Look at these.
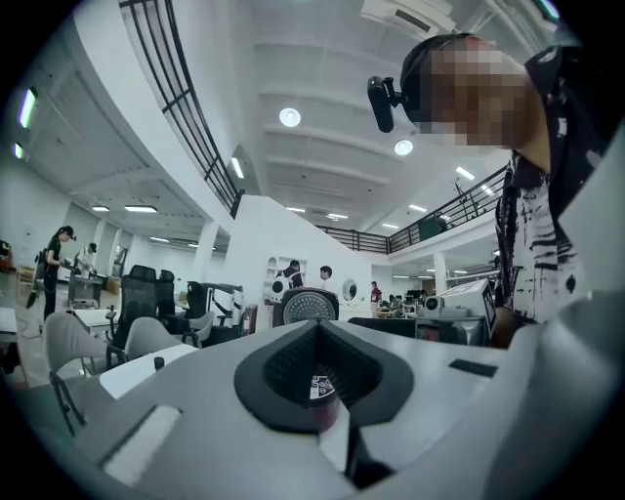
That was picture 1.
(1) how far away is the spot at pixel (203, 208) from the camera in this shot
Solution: approximately 241 centimeters
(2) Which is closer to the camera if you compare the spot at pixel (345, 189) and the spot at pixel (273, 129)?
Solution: the spot at pixel (273, 129)
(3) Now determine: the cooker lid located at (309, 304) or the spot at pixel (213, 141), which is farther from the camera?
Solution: the spot at pixel (213, 141)
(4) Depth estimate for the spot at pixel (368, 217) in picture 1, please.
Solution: approximately 836 centimeters
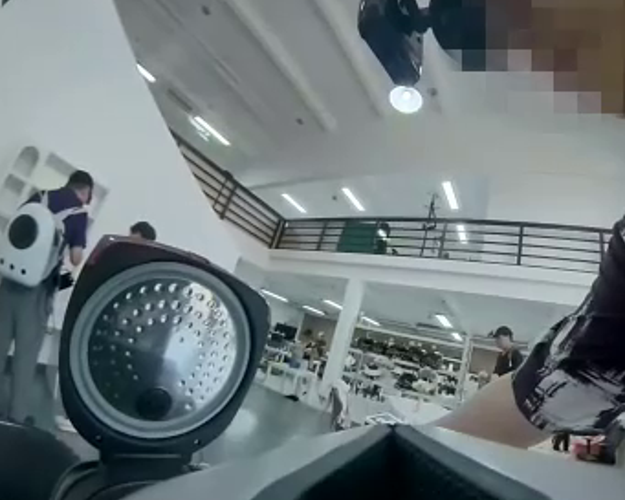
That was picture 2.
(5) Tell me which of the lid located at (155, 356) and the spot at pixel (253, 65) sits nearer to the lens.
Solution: the lid located at (155, 356)
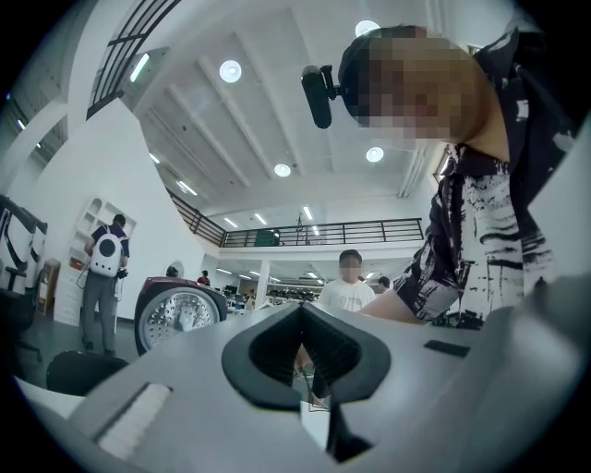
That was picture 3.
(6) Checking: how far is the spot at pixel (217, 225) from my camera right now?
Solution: approximately 573 centimeters
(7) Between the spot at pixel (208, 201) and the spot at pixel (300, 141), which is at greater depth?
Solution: the spot at pixel (208, 201)
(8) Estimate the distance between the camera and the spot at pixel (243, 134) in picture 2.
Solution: approximately 791 centimeters
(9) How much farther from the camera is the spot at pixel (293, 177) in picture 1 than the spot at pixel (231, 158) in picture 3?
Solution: 122 centimeters
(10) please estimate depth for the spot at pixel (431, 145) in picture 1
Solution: approximately 366 centimeters
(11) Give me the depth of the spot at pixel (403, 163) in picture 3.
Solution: approximately 439 centimeters
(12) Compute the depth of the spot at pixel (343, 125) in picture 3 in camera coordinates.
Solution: approximately 372 centimeters
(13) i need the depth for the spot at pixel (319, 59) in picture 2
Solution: approximately 536 centimeters
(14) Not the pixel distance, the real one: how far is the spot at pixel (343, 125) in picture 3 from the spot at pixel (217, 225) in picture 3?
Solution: approximately 627 centimeters
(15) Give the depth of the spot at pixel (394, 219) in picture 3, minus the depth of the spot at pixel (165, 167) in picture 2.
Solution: 107 centimeters
